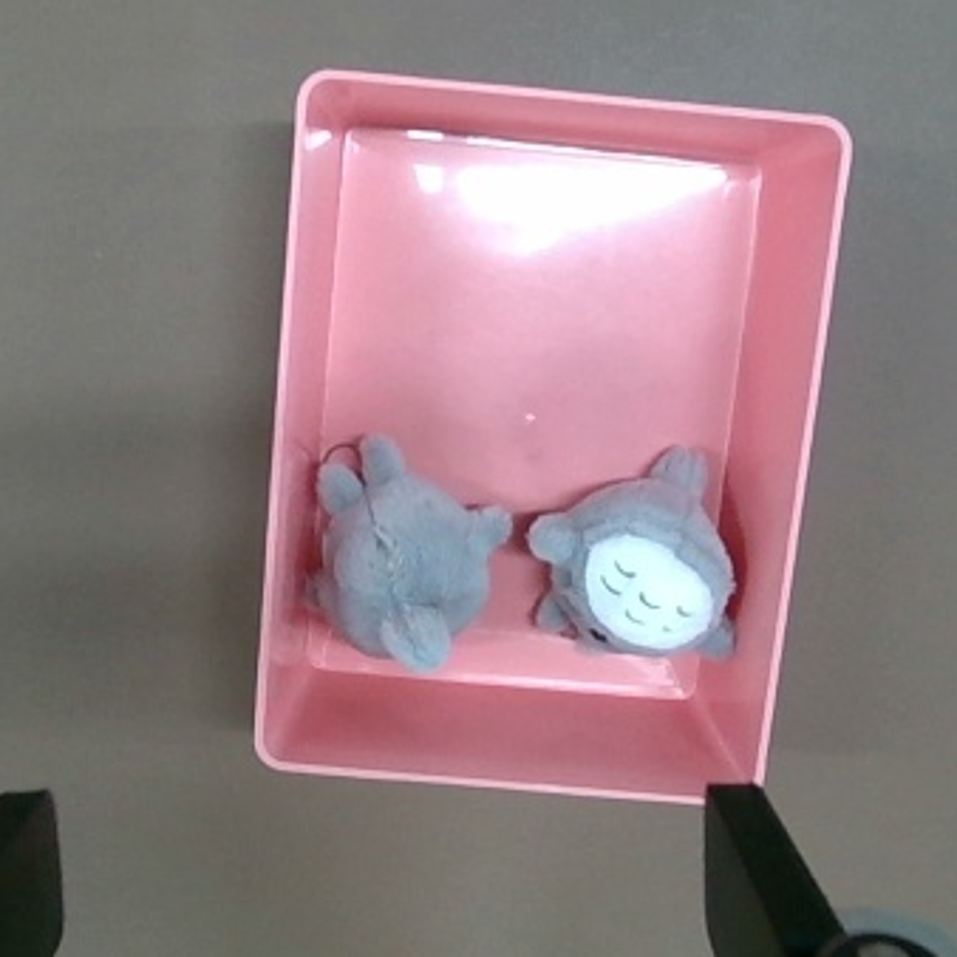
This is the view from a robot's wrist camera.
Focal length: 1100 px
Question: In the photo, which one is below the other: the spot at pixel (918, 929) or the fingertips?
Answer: The spot at pixel (918, 929).

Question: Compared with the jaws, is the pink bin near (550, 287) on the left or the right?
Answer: Right.

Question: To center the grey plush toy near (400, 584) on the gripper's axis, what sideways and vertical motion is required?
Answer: Left: 0.011 m, then down: 0.068 m.

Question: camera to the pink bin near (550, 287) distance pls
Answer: 0.576 m.

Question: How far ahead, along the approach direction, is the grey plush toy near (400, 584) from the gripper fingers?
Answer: 0.360 m.

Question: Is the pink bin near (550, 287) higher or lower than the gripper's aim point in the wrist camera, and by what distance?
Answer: Up: 0.074 m.

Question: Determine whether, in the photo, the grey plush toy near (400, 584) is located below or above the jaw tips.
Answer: Above.

